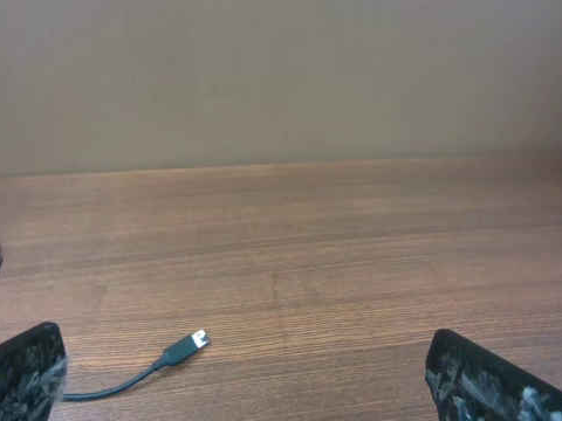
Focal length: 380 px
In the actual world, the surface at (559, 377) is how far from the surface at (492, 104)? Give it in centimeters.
About 51.0 centimeters, straight-line.
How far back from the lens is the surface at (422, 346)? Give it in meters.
The camera is 0.318 meters from the surface at (422, 346).
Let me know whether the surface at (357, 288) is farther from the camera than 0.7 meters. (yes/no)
no
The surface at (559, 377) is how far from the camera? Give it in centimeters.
That's 30.1 centimeters.
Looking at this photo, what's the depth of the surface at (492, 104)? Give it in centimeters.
Approximately 67.8 centimeters.
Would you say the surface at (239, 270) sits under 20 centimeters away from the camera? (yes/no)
no
